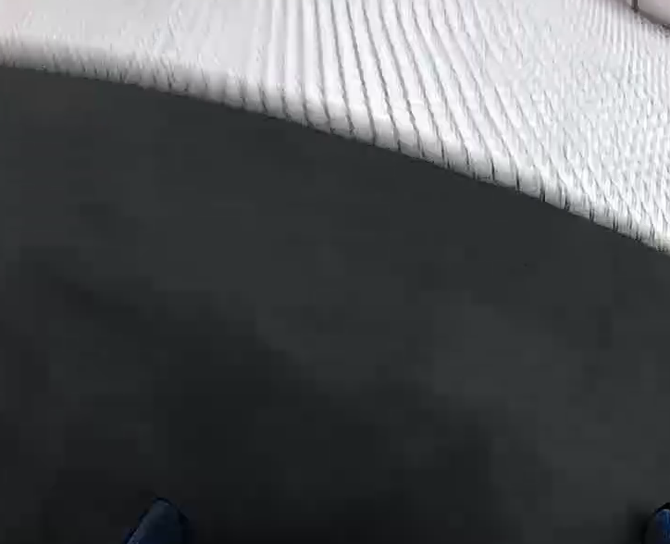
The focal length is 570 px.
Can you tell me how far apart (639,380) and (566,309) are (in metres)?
0.03

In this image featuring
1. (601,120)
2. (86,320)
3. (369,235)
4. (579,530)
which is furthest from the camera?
(601,120)

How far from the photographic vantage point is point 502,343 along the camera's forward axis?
12.9 centimetres

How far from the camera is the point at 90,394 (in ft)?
0.36

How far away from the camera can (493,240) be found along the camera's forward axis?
0.15 metres

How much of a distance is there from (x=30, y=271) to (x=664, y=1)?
1.690ft

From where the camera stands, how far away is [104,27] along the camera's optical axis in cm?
24.9

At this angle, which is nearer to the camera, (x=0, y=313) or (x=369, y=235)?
(x=0, y=313)

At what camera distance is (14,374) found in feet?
0.36

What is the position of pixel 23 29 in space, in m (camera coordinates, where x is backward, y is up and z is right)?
(-0.249, 0.130, -0.164)

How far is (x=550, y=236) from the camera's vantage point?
6.25 inches

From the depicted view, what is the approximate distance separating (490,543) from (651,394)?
0.199 feet

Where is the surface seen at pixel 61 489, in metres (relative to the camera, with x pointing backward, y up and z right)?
(-0.095, -0.039, -0.054)

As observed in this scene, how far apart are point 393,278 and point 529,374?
40mm

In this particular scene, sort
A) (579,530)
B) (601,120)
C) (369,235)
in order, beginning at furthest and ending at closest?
(601,120) > (369,235) > (579,530)

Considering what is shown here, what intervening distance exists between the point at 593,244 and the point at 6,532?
167mm

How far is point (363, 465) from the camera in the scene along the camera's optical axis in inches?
4.16

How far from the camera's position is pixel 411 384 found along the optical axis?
119 millimetres

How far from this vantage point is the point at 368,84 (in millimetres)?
228

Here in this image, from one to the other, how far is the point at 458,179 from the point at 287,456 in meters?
0.10

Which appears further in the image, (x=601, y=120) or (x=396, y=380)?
(x=601, y=120)

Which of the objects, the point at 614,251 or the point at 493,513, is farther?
the point at 614,251

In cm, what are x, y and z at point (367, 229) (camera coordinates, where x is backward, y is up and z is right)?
(-14.9, 1.1, 0.8)
